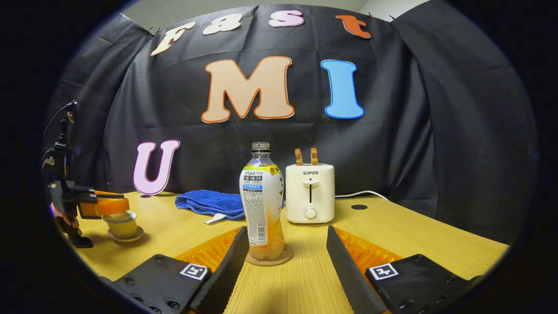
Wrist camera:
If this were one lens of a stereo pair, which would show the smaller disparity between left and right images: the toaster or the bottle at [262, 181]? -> The toaster.
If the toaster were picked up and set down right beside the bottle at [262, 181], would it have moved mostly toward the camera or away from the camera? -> Toward the camera.
